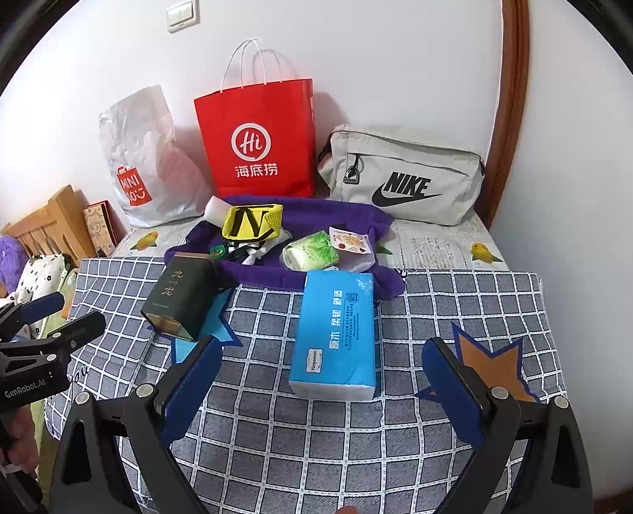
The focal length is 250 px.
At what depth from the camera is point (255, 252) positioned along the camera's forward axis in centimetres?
41.4

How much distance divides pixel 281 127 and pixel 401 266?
345 millimetres

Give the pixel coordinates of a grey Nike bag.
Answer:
(403,173)

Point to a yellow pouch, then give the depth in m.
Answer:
[252, 220], 0.424 m

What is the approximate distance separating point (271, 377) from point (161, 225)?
18.90 inches

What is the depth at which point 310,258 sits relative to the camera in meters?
0.38

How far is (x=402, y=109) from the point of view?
50.9 cm

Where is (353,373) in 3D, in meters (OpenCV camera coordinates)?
(0.036, 0.115, 0.229)

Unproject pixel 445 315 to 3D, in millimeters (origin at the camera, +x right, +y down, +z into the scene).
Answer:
(190, 86, 330)

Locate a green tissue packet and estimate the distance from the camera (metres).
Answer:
(313,255), 0.387 metres

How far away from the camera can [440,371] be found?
3.32 inches

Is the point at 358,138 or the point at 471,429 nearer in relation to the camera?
the point at 471,429

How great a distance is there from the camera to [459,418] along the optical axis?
6.4 centimetres

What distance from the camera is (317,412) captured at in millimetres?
247

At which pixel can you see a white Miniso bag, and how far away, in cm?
(141,161), 40.2 cm

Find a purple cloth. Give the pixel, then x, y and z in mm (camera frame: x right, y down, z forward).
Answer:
[338, 218], at (44, -77, 505)

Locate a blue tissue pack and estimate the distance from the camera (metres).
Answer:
[338,337], 0.258 metres

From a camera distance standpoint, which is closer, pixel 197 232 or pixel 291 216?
pixel 197 232

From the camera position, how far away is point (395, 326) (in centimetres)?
32.4

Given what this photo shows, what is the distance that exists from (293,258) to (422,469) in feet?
1.09

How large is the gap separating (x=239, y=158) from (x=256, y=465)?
1.752ft

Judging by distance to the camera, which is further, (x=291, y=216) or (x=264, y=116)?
(x=291, y=216)

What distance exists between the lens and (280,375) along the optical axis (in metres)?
0.28
